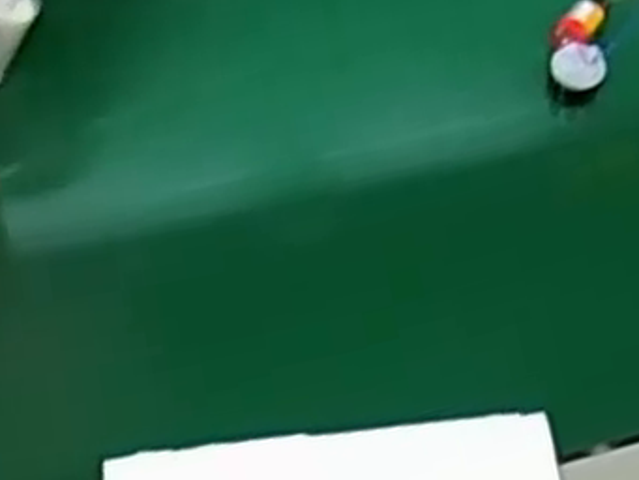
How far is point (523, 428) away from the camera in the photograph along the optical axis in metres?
0.444

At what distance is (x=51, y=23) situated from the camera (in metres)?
0.584

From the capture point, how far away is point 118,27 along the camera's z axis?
59.5 centimetres

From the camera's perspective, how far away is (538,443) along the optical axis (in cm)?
43.9

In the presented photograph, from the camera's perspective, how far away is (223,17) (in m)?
0.607

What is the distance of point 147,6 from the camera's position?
59.8 centimetres

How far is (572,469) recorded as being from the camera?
458mm

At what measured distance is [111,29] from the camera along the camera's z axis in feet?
1.949

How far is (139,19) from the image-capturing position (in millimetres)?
598
